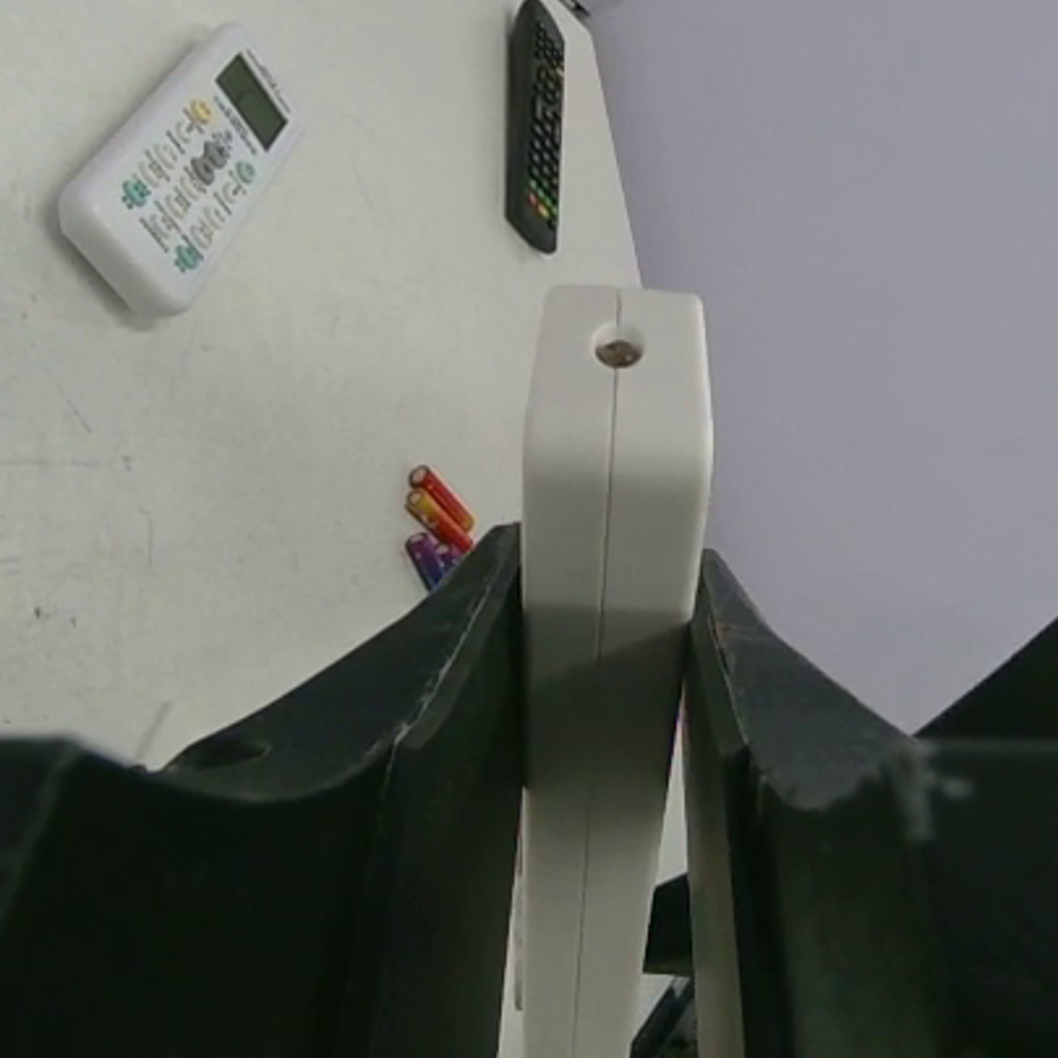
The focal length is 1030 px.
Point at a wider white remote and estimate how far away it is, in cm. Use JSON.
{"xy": [186, 165], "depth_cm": 34.0}
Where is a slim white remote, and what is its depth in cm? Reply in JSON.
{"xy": [609, 393], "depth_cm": 10.9}
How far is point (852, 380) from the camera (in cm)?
83.5
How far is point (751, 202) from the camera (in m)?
0.871
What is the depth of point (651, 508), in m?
0.107
